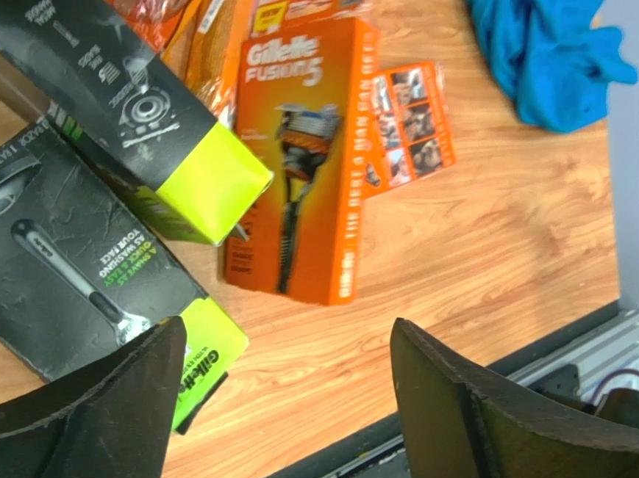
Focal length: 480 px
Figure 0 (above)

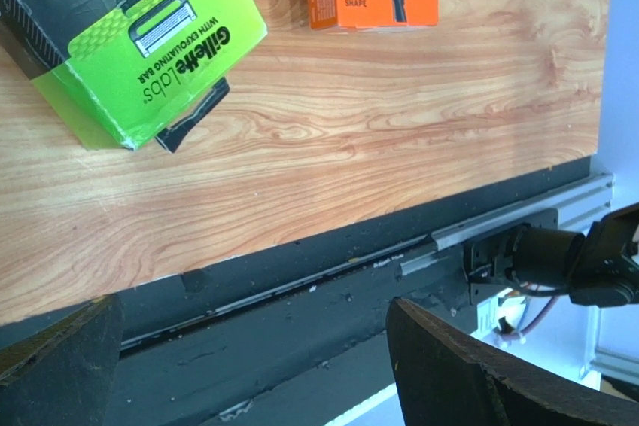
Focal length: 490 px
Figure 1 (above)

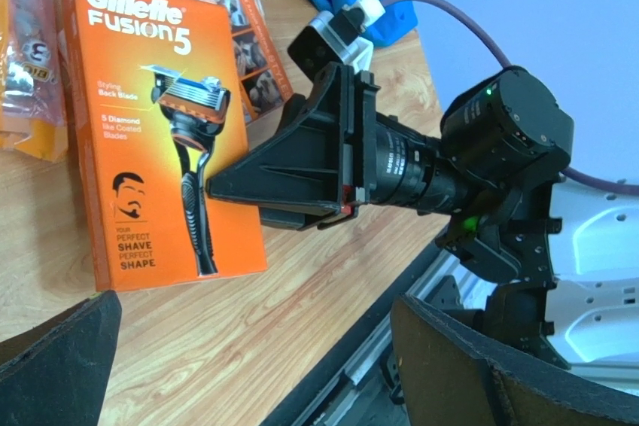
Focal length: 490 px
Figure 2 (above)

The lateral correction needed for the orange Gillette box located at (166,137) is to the left.
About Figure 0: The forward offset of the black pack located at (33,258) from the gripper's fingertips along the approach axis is 83 mm.
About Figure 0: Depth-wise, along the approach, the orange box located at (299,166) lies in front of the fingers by 169 mm.
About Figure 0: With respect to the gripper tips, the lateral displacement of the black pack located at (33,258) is 136 mm to the left.
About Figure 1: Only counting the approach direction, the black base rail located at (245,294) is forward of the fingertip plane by 110 mm.
